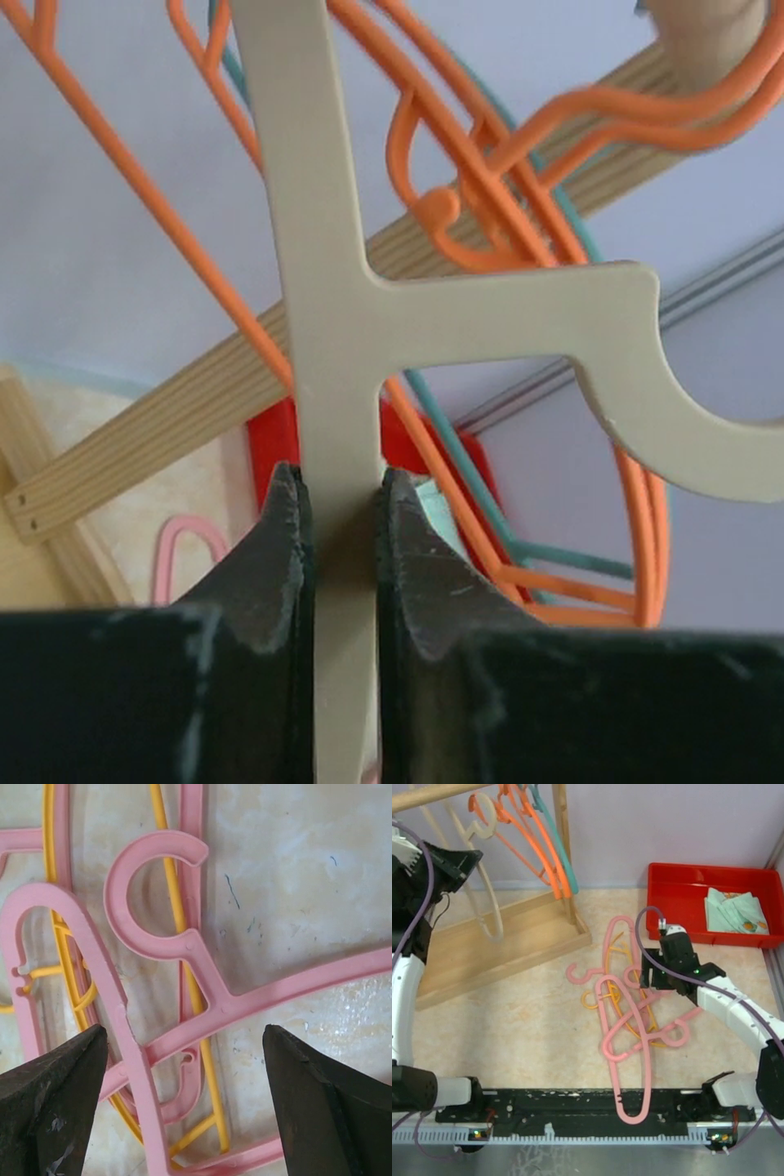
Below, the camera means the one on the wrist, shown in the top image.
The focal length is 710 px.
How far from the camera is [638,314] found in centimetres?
12.7

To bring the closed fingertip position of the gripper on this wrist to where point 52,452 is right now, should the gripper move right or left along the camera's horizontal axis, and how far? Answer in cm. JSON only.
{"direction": "left", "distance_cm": 26.4}

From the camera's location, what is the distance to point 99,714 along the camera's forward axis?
37 millimetres

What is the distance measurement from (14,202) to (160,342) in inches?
8.71

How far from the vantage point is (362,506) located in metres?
0.129

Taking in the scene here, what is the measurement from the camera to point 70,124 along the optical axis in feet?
1.566

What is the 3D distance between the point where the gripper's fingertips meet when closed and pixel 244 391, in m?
0.277

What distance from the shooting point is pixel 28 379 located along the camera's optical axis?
0.628 meters

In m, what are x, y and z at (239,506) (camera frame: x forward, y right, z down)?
(0.752, -0.166, 0.122)

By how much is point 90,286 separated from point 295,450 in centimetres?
26.4

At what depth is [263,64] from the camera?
0.111 meters

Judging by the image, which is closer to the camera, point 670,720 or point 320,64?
point 670,720

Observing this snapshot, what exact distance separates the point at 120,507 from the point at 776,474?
0.600 meters

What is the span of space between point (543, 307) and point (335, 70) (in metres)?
0.053

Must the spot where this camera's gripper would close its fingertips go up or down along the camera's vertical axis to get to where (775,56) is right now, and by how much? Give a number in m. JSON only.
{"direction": "up", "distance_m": 0.109}

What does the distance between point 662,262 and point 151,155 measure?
62.7 cm

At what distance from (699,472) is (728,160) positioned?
0.724 meters

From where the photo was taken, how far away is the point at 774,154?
75.9 cm

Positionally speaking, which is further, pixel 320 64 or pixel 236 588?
pixel 320 64

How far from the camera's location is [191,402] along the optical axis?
0.433 m

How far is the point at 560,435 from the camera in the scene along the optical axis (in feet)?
3.399

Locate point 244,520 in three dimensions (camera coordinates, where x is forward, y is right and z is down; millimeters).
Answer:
(748, -160, 137)

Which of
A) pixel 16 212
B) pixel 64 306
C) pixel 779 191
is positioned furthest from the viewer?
pixel 779 191

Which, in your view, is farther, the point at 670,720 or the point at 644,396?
the point at 644,396

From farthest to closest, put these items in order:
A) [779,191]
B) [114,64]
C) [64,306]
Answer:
1. [779,191]
2. [64,306]
3. [114,64]

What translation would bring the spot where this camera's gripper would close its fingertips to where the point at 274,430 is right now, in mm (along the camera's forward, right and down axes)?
(626, -123, 23)

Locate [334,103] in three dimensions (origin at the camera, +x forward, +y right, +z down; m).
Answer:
(0.114, -0.010, -0.047)
